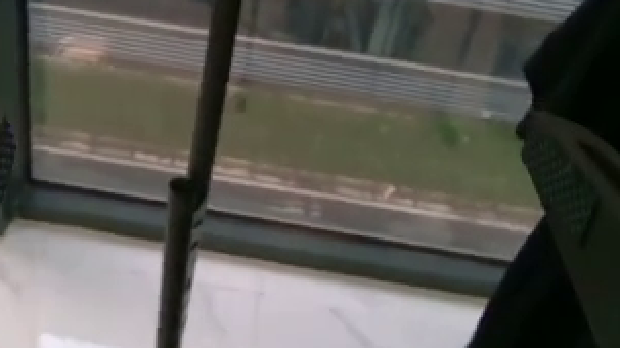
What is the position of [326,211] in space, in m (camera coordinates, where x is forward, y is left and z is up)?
(1.588, -0.029, -0.088)

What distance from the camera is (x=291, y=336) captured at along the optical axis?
4.299 feet

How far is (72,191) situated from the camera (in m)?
1.515

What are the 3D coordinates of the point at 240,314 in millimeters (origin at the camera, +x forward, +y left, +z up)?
(1325, 144, -277)

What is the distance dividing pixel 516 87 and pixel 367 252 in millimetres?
471

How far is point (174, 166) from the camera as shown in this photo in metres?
1.499

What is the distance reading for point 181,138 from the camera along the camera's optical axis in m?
1.460

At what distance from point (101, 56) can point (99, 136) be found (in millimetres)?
210

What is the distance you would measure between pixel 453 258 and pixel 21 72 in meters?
1.041

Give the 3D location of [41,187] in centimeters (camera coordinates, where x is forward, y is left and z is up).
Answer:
(150.1, 63.4, -3.3)

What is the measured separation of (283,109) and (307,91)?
0.069 m

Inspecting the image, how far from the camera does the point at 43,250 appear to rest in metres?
1.357

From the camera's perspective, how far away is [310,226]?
5.178 feet

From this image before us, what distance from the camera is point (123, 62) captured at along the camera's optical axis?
1348 millimetres

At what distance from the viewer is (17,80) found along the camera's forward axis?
1302mm

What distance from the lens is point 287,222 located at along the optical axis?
1579 millimetres

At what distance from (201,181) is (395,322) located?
0.973m

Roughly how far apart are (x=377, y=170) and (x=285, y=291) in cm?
34.9
